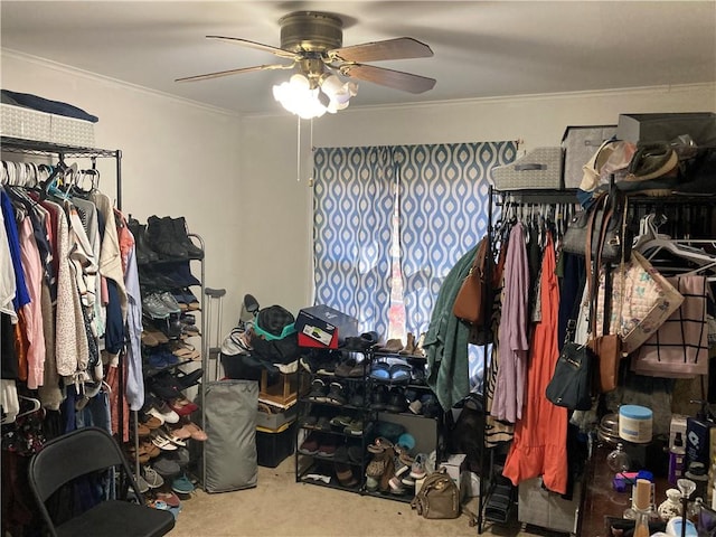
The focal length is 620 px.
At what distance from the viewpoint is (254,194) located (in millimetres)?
4523

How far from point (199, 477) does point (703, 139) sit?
325cm

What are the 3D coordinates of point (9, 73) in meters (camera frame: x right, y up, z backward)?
(-1.60, 0.90, -2.83)

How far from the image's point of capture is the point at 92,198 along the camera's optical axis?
2734 mm

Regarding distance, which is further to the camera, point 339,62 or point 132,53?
point 132,53

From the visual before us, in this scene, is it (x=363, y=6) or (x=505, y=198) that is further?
(x=505, y=198)

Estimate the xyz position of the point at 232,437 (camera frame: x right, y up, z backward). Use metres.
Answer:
(-0.75, -1.02, -3.69)

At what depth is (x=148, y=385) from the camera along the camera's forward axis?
3.38 m

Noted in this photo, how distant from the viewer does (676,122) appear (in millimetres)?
2277

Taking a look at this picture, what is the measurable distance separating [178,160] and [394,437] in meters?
2.25

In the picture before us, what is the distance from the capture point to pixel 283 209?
443 centimetres

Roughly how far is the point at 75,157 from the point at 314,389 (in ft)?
6.25

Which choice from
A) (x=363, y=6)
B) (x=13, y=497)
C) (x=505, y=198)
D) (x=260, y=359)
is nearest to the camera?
(x=363, y=6)

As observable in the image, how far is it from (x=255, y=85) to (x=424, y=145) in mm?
1157

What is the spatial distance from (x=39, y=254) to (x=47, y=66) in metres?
1.13

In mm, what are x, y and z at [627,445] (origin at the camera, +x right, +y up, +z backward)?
(954, -629, -2184)

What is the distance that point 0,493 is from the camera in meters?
2.48

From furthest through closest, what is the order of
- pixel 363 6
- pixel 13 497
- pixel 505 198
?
1. pixel 505 198
2. pixel 13 497
3. pixel 363 6

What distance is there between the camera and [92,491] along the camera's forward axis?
2783 millimetres

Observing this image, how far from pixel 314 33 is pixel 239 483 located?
2.66 m

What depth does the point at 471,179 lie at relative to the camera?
3883 millimetres

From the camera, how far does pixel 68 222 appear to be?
252cm

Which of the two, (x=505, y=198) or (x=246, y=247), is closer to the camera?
(x=505, y=198)
